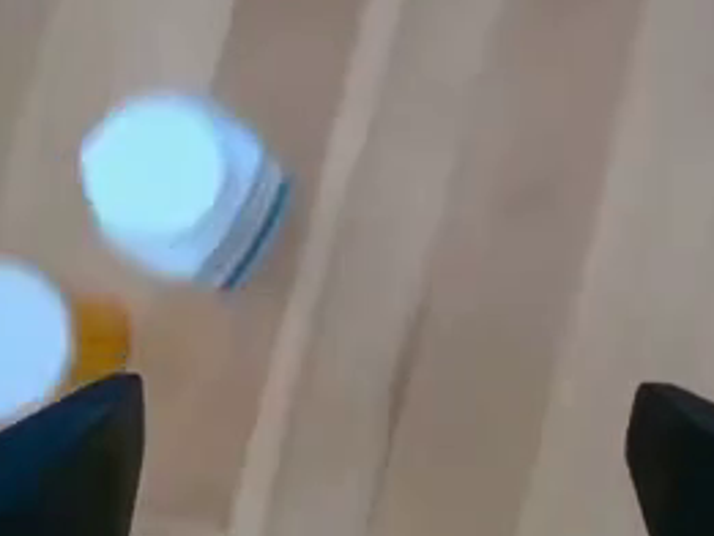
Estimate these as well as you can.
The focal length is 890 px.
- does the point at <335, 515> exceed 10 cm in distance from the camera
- Yes
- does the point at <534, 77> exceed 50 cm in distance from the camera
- No
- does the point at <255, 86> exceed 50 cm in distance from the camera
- No
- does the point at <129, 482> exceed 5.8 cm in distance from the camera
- Yes
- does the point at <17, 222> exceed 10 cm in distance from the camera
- Yes
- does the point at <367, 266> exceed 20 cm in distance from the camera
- Yes
